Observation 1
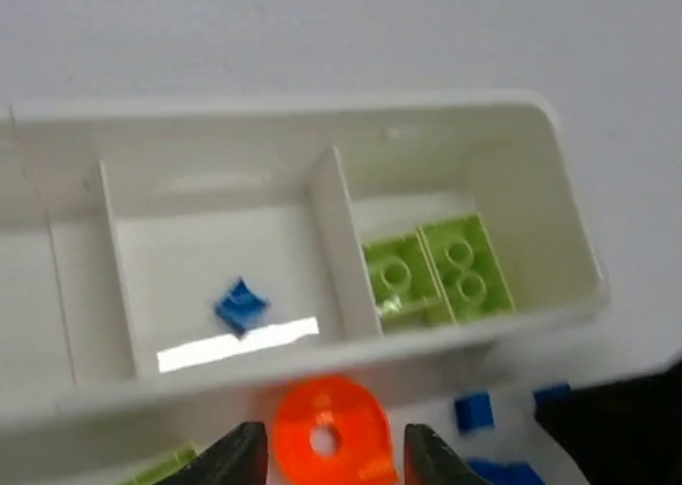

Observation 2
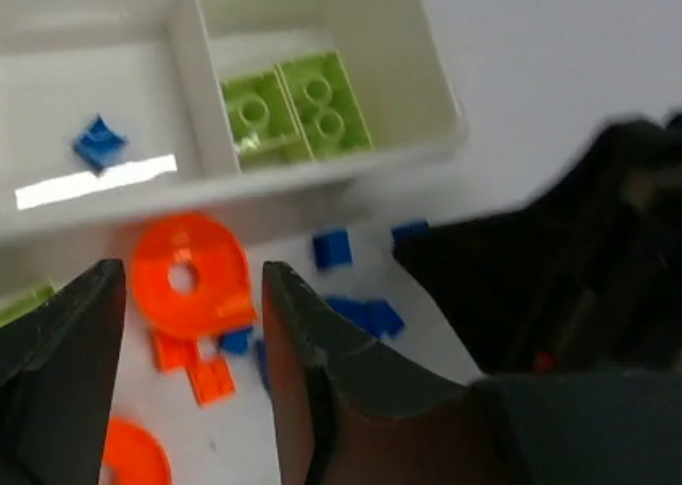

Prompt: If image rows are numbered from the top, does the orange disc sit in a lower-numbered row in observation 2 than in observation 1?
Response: Yes.

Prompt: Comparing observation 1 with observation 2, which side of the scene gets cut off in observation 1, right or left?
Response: Right.

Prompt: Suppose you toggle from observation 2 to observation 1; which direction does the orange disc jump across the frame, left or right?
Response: Right.

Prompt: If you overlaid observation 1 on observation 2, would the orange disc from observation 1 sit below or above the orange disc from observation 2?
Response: Below.

